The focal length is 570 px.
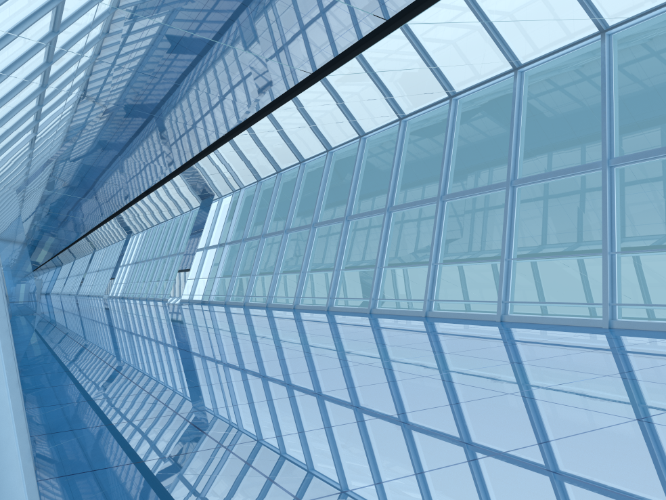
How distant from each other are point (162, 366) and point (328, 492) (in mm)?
4310

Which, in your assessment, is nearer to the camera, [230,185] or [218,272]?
[230,185]

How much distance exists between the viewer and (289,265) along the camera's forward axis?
38203mm

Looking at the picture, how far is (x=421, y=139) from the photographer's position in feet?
154

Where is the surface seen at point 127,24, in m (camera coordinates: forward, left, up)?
(7.05, 2.72, 2.85)

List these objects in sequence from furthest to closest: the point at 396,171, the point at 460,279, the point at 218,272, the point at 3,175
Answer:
the point at 460,279, the point at 218,272, the point at 3,175, the point at 396,171

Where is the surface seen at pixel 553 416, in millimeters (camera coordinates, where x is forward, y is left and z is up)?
(3733, -1264, -902)

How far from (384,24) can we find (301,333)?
16.5 feet

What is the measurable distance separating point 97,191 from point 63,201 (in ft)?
12.9

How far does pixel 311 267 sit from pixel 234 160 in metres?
23.5

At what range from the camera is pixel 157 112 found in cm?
1049

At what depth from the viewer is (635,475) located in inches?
106

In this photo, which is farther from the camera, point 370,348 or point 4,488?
point 370,348

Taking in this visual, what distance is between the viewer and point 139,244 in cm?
4187

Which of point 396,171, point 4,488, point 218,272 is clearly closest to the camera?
point 4,488

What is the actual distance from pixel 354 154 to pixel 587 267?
24.3 meters

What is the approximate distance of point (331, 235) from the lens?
39.6 meters

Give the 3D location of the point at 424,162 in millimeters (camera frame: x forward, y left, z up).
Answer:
(46492, -7367, 6808)

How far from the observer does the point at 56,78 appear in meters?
9.41

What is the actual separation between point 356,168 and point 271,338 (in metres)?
7.80

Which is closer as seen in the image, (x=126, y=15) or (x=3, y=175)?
(x=126, y=15)

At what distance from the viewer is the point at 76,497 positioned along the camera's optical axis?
2.80m

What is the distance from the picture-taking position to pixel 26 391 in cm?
553
